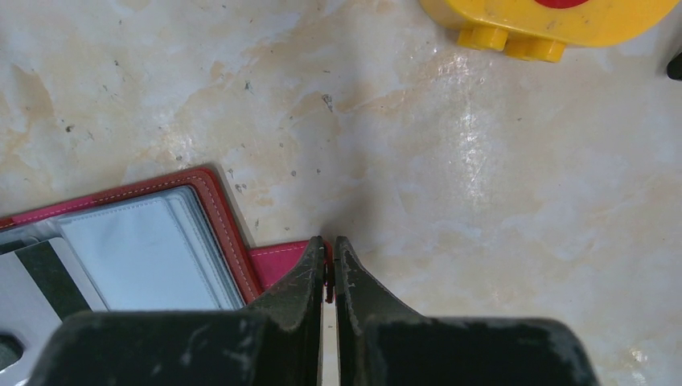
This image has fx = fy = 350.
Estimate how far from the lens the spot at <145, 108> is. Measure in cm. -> Roughly 13.6 centimeters from the viewpoint.
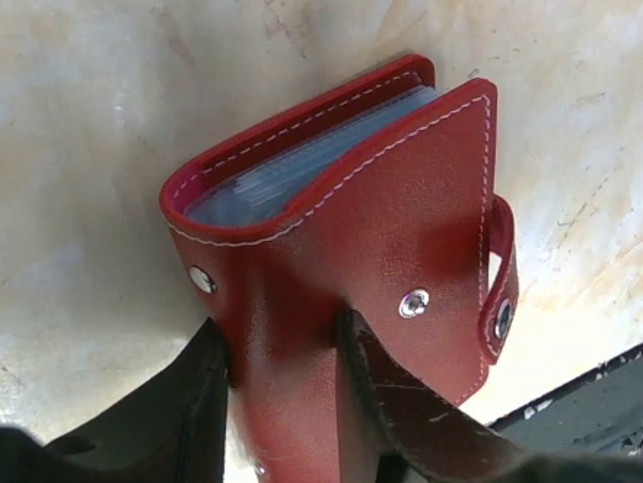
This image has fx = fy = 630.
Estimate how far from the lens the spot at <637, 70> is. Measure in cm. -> Roughly 19.7 centimeters from the viewpoint.
